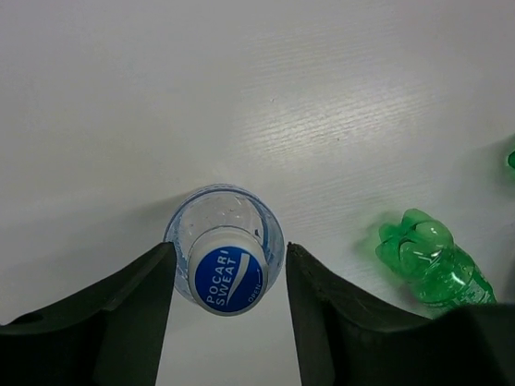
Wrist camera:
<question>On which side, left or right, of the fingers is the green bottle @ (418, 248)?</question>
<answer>right</answer>
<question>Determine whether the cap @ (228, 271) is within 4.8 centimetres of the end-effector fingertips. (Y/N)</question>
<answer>Y</answer>
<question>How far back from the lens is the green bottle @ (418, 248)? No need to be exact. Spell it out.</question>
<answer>thirty centimetres</answer>
